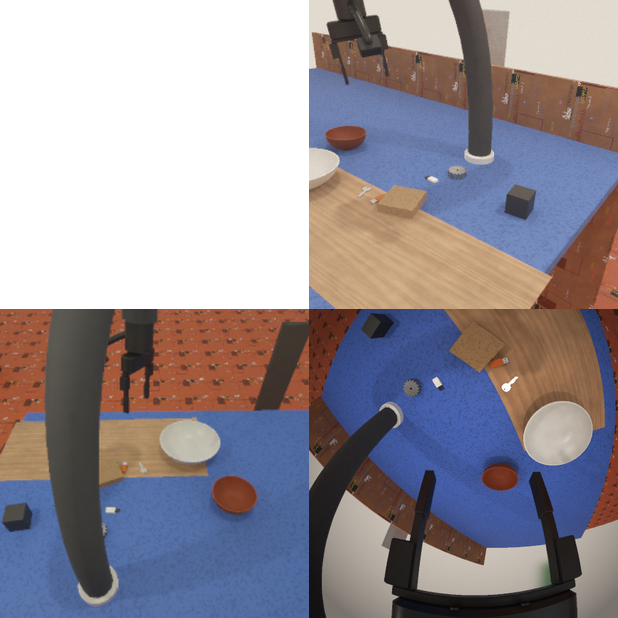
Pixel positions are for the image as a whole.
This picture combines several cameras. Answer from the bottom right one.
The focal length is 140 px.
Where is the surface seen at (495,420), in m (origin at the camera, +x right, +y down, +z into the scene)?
(0.086, -0.115, 0.363)

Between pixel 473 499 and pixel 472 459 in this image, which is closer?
pixel 472 459

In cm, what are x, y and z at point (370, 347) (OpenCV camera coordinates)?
(-27.9, -33.6, 25.6)

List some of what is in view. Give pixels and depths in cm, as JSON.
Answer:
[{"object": "gear", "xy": [412, 388], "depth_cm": 32.5}, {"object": "key", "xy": [508, 385], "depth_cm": 28.5}, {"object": "plug", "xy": [438, 383], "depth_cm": 31.5}, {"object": "USB stick", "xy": [498, 362], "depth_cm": 24.7}, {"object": "bowl", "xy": [557, 433], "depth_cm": 33.1}, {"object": "block", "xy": [381, 331], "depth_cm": 20.4}]

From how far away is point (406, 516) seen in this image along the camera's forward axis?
743 mm

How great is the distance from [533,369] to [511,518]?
2.404 ft

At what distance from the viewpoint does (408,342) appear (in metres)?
0.248

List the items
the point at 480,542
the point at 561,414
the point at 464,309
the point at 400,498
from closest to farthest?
the point at 464,309, the point at 561,414, the point at 400,498, the point at 480,542

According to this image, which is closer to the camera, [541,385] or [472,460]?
[541,385]

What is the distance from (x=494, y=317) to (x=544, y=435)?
328 millimetres

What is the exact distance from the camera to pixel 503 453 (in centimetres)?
43.4

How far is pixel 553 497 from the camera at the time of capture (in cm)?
53.4

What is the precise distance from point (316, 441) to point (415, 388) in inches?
21.53

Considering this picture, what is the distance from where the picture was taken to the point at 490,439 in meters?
0.410

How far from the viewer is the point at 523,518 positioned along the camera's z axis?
0.711m

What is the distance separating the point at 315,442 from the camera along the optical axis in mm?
390

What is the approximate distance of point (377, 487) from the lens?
64.2cm

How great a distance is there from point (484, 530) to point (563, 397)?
959 millimetres
